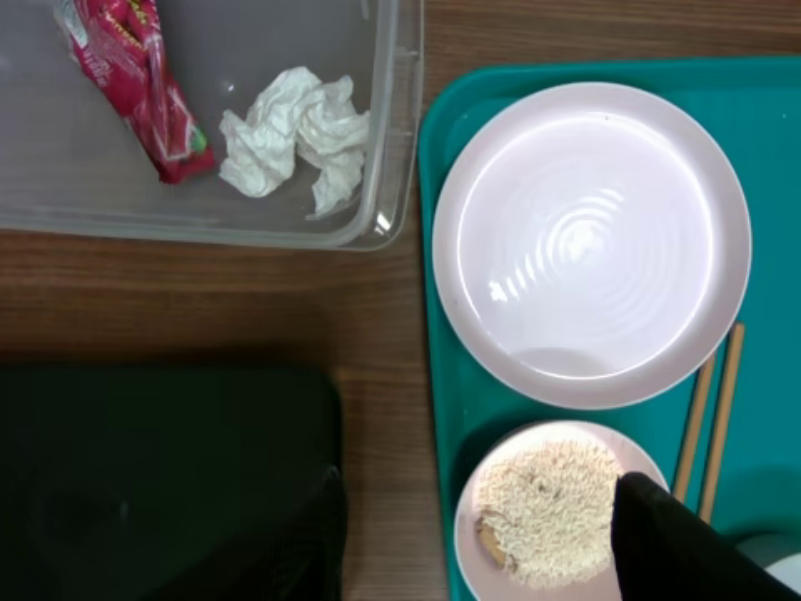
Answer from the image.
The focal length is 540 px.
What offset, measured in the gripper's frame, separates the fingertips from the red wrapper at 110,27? left: 7.3 inches; up: 3.1 inches; forward: 9.0 inches
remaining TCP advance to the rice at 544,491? 6.6 inches
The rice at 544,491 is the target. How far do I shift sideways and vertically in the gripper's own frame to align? right: 1.5 inches; down: 6.6 inches
